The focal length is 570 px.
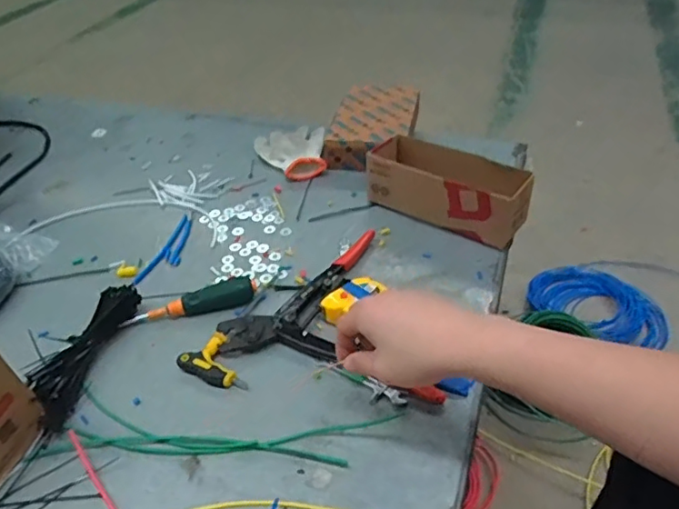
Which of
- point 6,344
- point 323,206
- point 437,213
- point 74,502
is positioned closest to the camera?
point 74,502

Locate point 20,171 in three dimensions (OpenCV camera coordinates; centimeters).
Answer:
(-59.4, -15.5, 106.5)

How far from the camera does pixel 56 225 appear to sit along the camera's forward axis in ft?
2.95

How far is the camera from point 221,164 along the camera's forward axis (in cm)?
103.3

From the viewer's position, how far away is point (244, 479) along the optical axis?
0.55 meters

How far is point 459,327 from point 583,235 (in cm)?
129.3

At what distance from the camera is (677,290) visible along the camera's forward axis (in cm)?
138.8

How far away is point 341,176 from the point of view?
972 millimetres

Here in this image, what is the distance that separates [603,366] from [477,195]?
1.274 ft

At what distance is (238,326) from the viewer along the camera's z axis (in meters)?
0.69

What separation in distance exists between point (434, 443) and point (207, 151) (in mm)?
731

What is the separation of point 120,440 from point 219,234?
35.8 centimetres

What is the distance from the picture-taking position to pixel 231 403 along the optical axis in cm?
61.4

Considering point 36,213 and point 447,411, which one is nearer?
point 447,411

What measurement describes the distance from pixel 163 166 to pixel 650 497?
0.89 metres

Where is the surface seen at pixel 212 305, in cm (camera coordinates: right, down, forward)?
(-16.2, 6.5, 72.9)

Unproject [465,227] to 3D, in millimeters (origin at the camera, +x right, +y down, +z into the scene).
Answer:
(179, -38, 809)

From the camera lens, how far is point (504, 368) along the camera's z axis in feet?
1.46

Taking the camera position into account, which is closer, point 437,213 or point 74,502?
point 74,502

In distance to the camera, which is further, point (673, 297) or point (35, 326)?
point (673, 297)

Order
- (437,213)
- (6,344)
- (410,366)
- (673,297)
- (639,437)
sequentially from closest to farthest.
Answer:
(639,437), (410,366), (6,344), (437,213), (673,297)

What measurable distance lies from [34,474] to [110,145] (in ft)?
2.35

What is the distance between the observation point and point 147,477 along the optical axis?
549 millimetres
